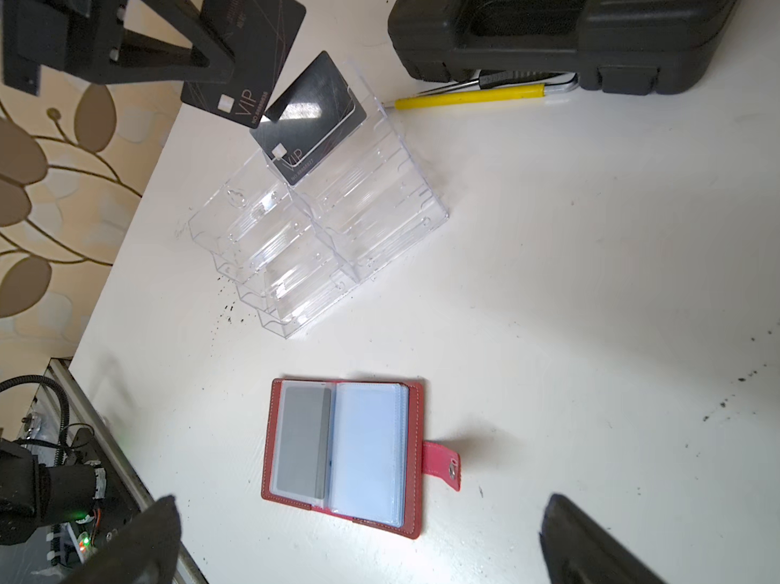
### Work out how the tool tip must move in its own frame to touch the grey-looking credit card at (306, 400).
Measured from the fingertips in the gripper's frame, the grey-looking credit card at (306, 400) lies 1.8 inches left, 4.8 inches down and 7.7 inches forward.

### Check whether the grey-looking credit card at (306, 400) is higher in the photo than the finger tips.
Yes.

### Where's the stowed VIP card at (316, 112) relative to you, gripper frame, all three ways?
1.3 inches left, 3.7 inches up and 9.8 inches forward to get there.

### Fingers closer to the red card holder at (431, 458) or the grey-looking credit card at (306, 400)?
closer: the red card holder

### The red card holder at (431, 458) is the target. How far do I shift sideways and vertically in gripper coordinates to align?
The alignment correction needed for the red card holder at (431, 458) in the gripper's frame is 2.1 inches right and 4.6 inches down.

